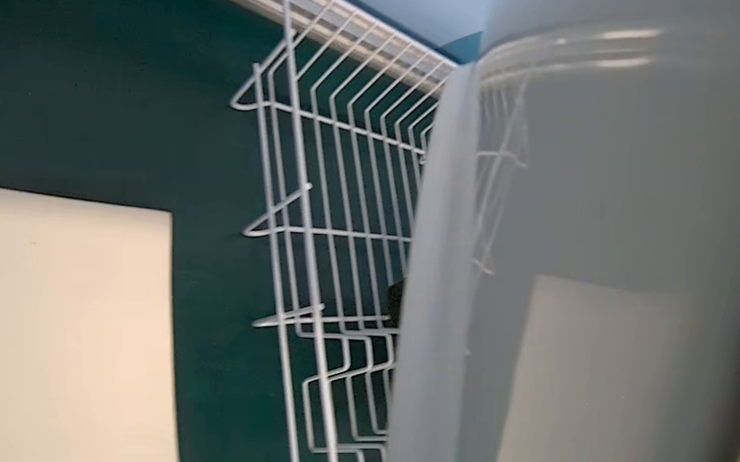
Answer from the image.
Operator: the depth at pixel (219, 194)? Measure in centimeters. Roughly is fine.
Robot: The camera is 46 cm from pixel (219, 194).
Operator: Which is the more faraway one, pixel (484, 7) or pixel (123, 308)?
Robot: Pixel (484, 7) is deeper.
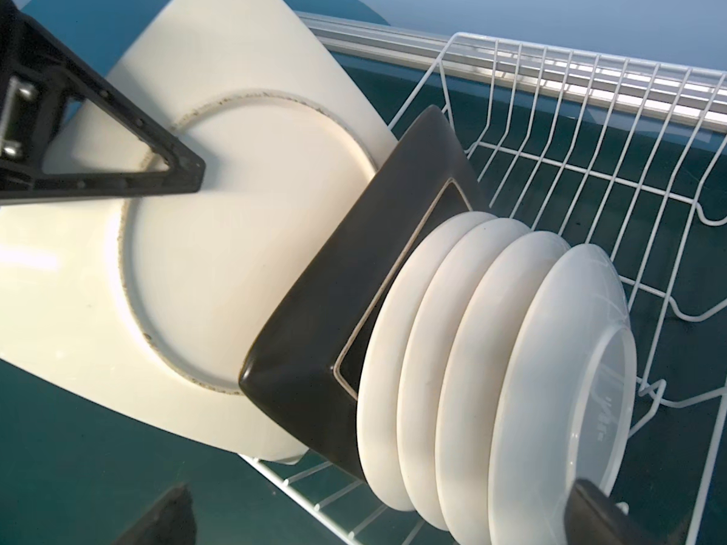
Operator: the depth at pixel (558, 60)? Measure in centimeters. Roughly is fine.
Robot: The camera is 44 cm from pixel (558, 60).
Operator: Which is the more faraway one, pixel (11, 184) or pixel (31, 424)?
Robot: Pixel (31, 424) is deeper.
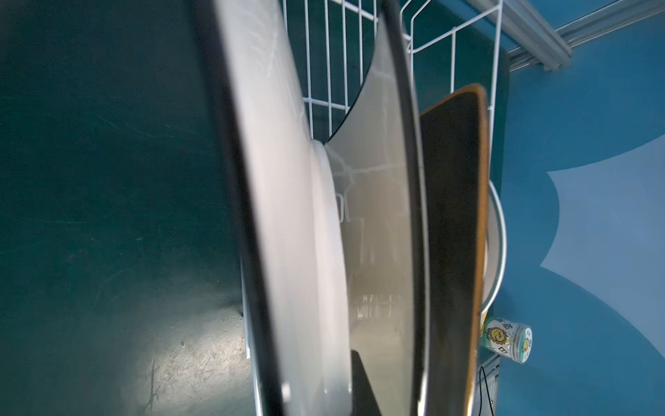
Operator: the depth at pixel (108, 117)? Measure in centimeters. Roughly is fine.
Robot: The camera is 19 cm from pixel (108, 117).
Operator: Which is the more faraway one, pixel (143, 21) or pixel (328, 60)?
Robot: Pixel (328, 60) is deeper.
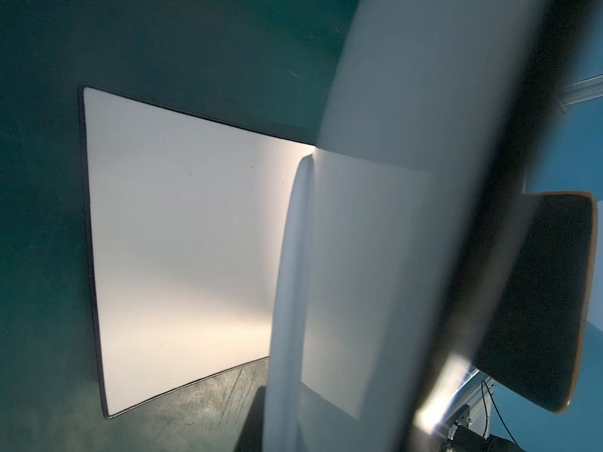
Operator: the depth at pixel (338, 42)? Measure in centimeters. Roughly is fine.
Robot: The camera is 33 cm from pixel (338, 42).
Operator: Which is the more faraway one, pixel (31, 75) or pixel (311, 67)?
Robot: Pixel (311, 67) is deeper.
